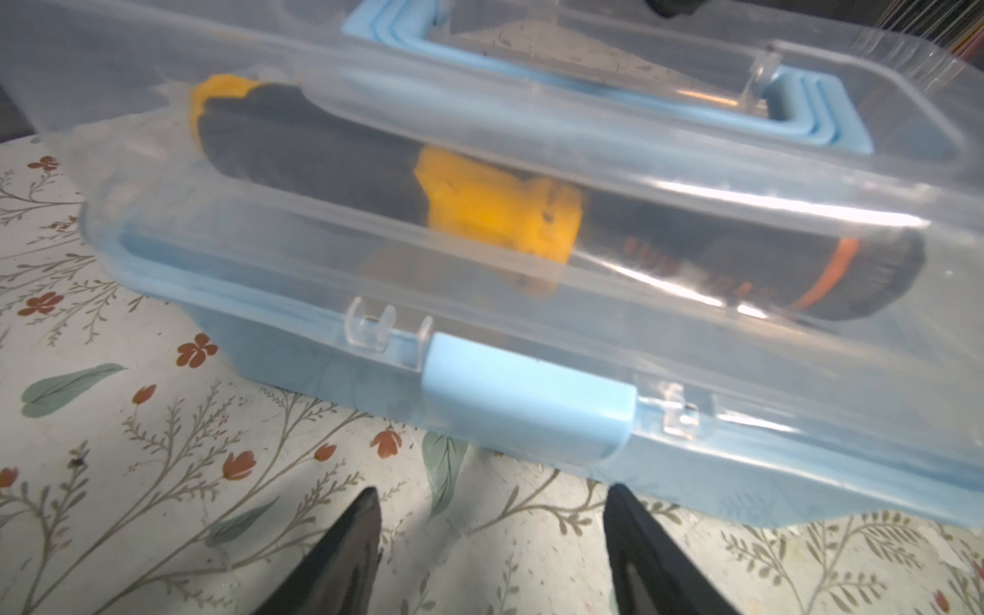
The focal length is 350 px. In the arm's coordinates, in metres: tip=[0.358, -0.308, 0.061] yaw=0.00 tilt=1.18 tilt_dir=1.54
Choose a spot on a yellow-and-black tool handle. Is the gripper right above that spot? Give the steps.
Yellow-and-black tool handle: at (271, 139)
Spot straight below the gripper: (479, 541)
Gap right in the image ≈ -0.057 m
Gap up in the image ≈ 0.059 m
Image right, in the arm's axes = (cos(yaw), sin(yaw)) = (cos(0.00), sin(0.00)) = (1.000, 0.000)
Image up, in the arm's axes = (-sin(yaw), cos(yaw)) = (0.000, 1.000)
Move = gap right × image right + gap up × image up = -0.057 × (1.000, 0.000) + 0.059 × (0.000, 1.000) = (-0.057, 0.059) m
Target = tip + move = (0.358, -0.308) + (-0.057, 0.059) = (0.301, -0.249) m
Length of the move = √((-0.057)² + 0.059²) = 0.082 m
Lined up (within 0.02 m)? 0.082 ≥ 0.02, so no
